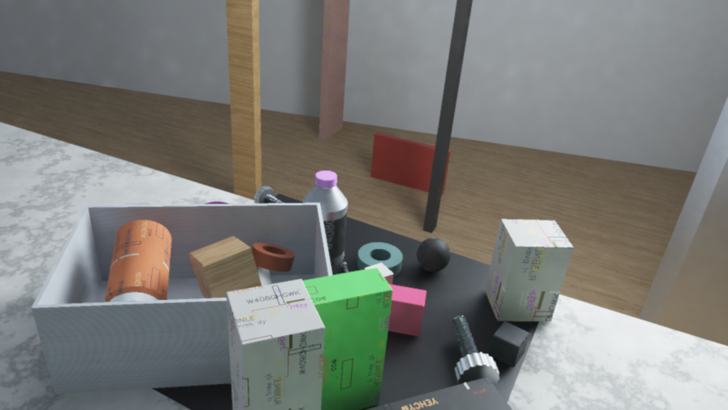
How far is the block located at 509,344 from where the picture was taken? 69.5 centimeters
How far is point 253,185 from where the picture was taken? 256.2 centimeters
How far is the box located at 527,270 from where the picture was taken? 73.8 centimeters
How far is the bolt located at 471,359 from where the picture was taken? 65.0 centimeters
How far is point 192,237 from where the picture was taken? 77.3 centimeters
